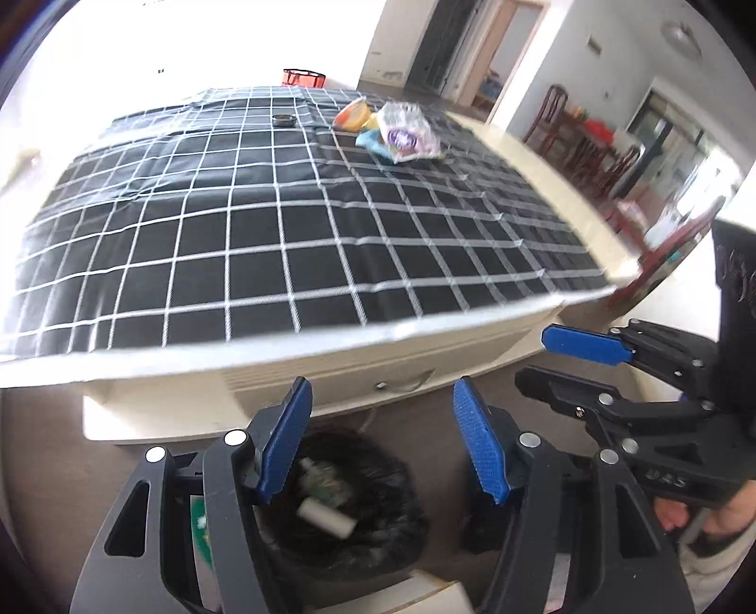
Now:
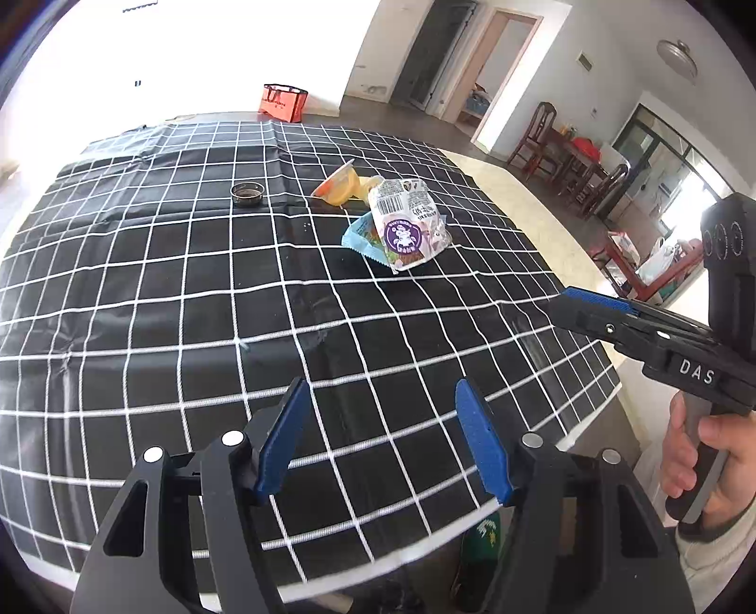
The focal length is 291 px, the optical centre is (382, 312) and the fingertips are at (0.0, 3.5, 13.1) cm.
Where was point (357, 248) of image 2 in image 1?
[366, 145]
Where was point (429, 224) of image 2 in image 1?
[422, 133]
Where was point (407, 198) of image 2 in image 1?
[404, 115]
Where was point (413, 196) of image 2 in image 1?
[410, 115]
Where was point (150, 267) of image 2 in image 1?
[208, 154]
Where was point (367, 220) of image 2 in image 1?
[375, 132]
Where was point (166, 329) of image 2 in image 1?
[222, 180]
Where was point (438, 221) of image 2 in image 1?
[431, 135]
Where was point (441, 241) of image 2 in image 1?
[435, 150]
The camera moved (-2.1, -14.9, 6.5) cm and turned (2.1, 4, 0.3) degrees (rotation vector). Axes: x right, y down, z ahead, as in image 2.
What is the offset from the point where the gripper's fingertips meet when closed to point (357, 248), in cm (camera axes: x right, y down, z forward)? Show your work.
Match in image 1: (366, 145)
Lens distortion: too large to triangulate
Depth ≈ 29.2 cm
Right of the camera ≈ -2.6 cm
Down from the camera ≈ -6.6 cm
Offset = (right, down, depth) − fingertips = (-2.6, -6.6, 29.2) − (0.0, 3.5, 13.1) = (-2.6, -10.1, 16.1) cm
Would closing now pinch that exact spot? no
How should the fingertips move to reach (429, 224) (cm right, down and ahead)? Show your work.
Match in image 1: (422, 133)
Lens distortion: too large to triangulate
Depth ≈ 31.5 cm
Right of the camera ≈ 5.3 cm
Down from the camera ≈ -10.0 cm
Offset = (right, down, depth) − fingertips = (5.3, -10.0, 31.5) − (0.0, 3.5, 13.1) = (5.3, -13.5, 18.4) cm
Would closing now pinch that exact spot? no
